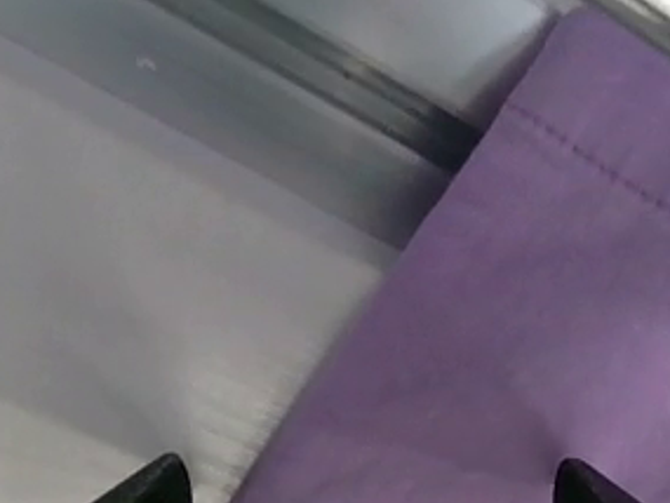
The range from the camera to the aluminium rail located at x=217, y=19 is 13.4 centimeters.
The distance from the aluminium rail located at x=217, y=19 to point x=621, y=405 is 8.8 centimeters.
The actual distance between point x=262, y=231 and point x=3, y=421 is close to 5.2 centimeters.
